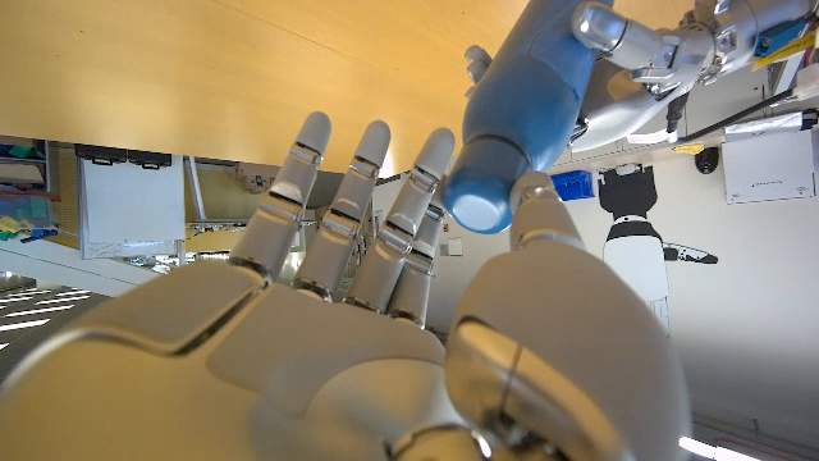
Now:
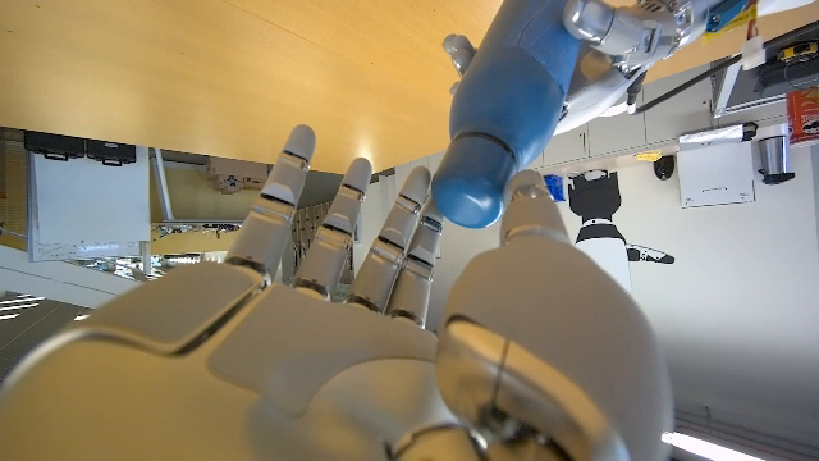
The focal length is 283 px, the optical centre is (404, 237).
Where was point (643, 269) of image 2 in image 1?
[681, 269]
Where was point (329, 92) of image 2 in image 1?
[354, 99]
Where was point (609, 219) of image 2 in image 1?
[644, 216]
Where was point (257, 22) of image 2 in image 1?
[285, 36]
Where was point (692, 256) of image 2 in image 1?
[738, 256]
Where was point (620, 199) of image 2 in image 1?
[655, 194]
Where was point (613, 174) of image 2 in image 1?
[648, 169]
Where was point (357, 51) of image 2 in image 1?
[383, 58]
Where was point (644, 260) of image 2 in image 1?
[682, 260]
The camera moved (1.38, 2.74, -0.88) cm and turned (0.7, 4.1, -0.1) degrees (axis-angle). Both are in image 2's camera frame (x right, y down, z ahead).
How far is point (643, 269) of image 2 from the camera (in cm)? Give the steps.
Match in image 1: (681, 269)
Lens distortion: small
With the camera's turn undone = (681, 269) rotated by (-0.7, -4.1, 0.1) degrees = (644, 271)
Shift in y = 271 - 269 = 2 px, too small to triangulate
Depth by eye: about 304.0 cm
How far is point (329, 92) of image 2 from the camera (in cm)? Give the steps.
Match in image 1: (354, 99)
Lens distortion: small, but non-square pixels can throw off triangulation
Depth by eye: about 80.2 cm
